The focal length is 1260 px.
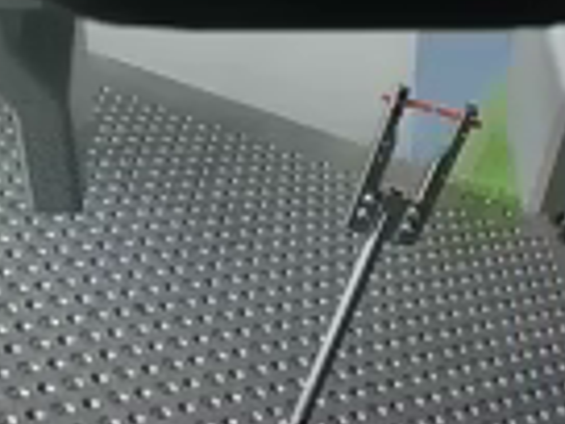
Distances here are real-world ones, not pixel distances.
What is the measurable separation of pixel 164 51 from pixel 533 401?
31.78 inches

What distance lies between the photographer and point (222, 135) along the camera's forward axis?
0.86 m

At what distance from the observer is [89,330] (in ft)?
1.90

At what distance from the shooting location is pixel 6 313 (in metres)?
0.57

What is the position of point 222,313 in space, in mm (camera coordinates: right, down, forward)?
(-31, 51, 639)

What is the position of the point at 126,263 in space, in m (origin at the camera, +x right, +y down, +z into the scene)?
(-0.080, 0.027, 0.648)

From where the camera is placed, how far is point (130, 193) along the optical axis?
723mm

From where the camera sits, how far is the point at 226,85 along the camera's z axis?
1.39 metres

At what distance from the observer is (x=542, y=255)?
86.1 centimetres

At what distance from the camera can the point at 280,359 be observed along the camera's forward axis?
2.026ft

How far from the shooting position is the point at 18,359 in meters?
0.54

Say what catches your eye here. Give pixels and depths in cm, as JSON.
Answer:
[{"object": "clip-topped post", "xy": [392, 205], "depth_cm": 51.4}]

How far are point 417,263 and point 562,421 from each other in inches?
5.84

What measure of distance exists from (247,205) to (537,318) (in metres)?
0.18

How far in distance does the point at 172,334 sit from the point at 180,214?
0.439 feet
